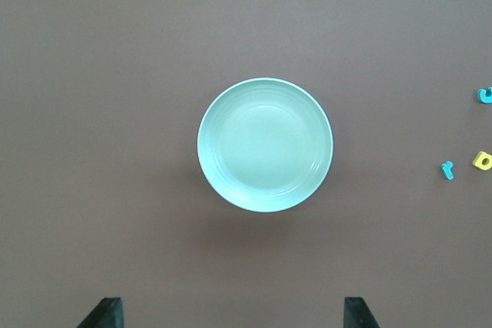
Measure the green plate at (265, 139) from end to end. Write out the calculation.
Physical size: about 19.7 cm
Edges: (197, 145), (332, 145)
Size in pixels = 332 - 197 = 135 px
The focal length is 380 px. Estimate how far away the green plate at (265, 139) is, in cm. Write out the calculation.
Distance from the camera = focal length * physical size / size in pixels = 380 * 19.7 / 135 = 55.5 cm
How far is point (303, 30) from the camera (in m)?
0.536
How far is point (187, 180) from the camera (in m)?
0.586
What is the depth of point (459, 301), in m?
0.610
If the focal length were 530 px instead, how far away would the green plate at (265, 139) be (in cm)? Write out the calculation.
Distance from the camera = focal length * physical size / size in pixels = 530 * 19.7 / 135 = 77.3 cm
